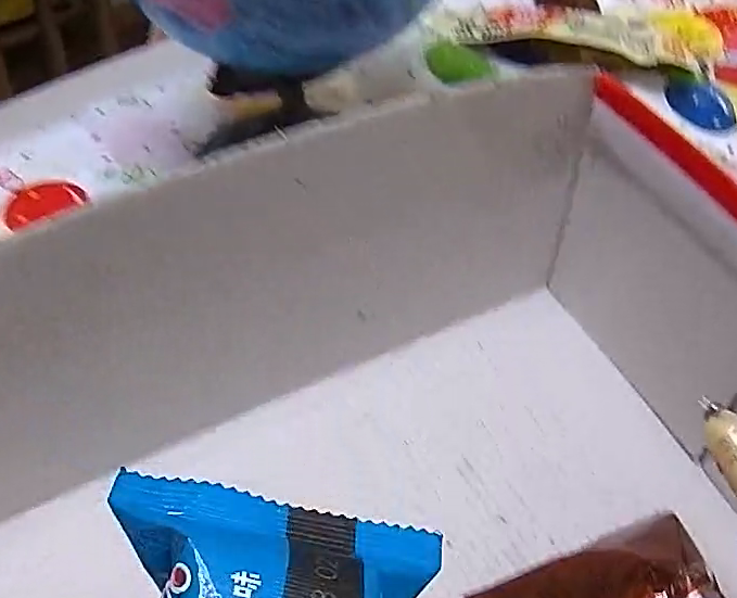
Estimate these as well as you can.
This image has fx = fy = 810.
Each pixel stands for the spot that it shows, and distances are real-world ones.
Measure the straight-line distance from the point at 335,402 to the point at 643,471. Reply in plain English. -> Straight-line distance, the point at 335,402 to the point at 643,471: 11.8 cm.
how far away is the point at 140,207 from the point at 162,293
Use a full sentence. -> The Euclidean distance from the point at 162,293 to the point at 140,207 measures 3.2 cm.
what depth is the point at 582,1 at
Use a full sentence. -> Measured from the camera, the point at 582,1 is 52.6 cm away.
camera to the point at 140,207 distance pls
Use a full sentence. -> From the look of it, the point at 140,207 is 21.3 cm from the camera.
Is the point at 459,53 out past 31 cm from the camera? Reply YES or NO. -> YES.
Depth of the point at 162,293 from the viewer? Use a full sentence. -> The distance between the lens and the point at 162,293 is 23.4 cm.
